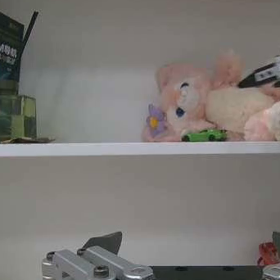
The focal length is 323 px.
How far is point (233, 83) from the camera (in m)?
0.642
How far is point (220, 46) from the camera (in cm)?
71.5
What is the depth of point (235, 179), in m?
0.737
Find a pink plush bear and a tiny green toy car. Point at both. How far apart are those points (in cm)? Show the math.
Pink plush bear: pixel (221, 107), depth ≈ 61.0 cm
Tiny green toy car: pixel (205, 135), depth ≈ 55.5 cm
Gap across the image ≈ 6.9 cm
Depth gap = 61.0 − 55.5 = 5.5 cm
Distance = √(gap across the image² + depth gap²) = √(6.9² + 5.5²) = 8.8 cm
